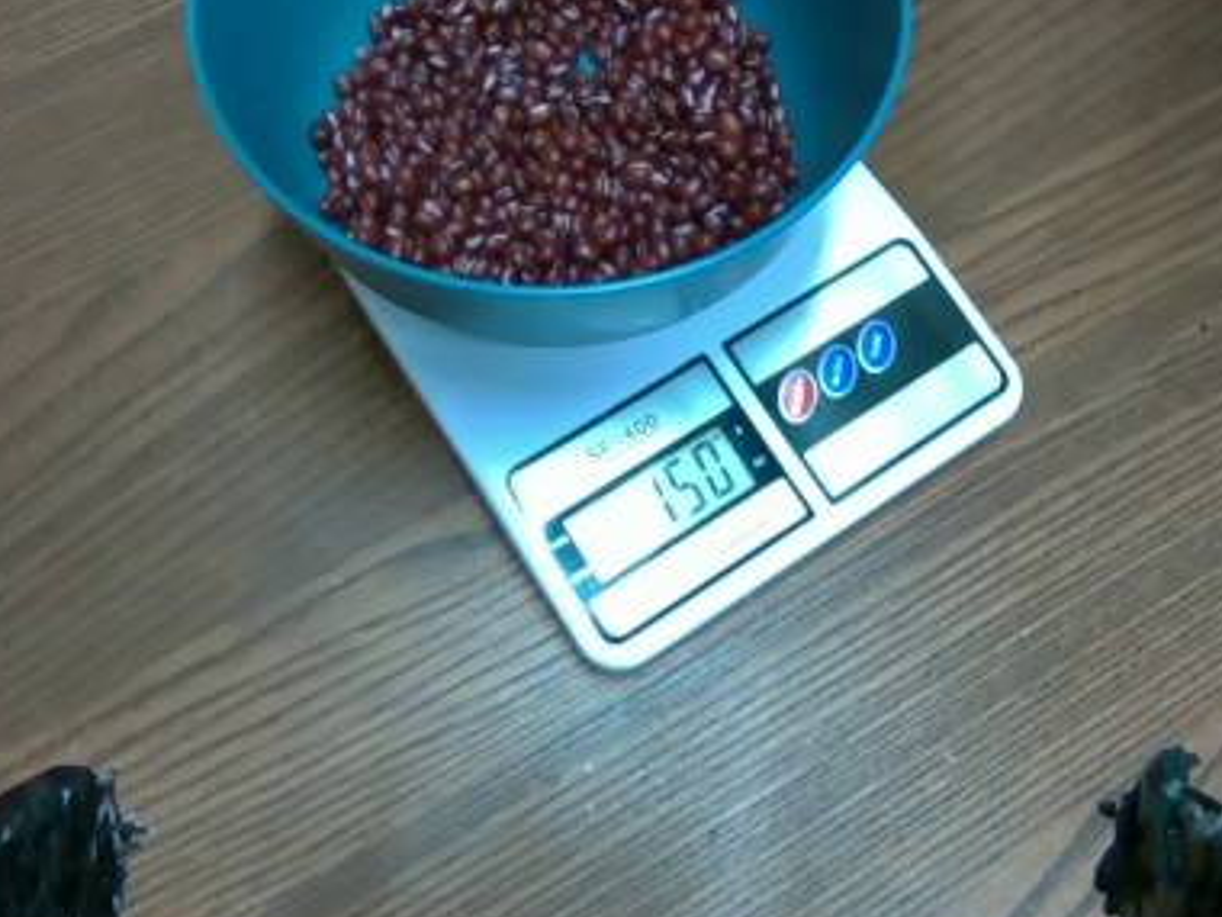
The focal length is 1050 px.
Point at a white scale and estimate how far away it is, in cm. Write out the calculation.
Pixel: (680, 452)
Opposite edges: (476, 488), (905, 215)
Size in the image = √((905 - 476)² + (488 - 215)²) = 508 px
Real size ≈ 15.2 cm
Depth = focal length × real size / size in the image = 1050 × 15.2 / 508 = 31.4 cm
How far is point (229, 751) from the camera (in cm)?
27.9
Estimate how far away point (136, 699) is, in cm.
28.2
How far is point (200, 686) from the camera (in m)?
0.284
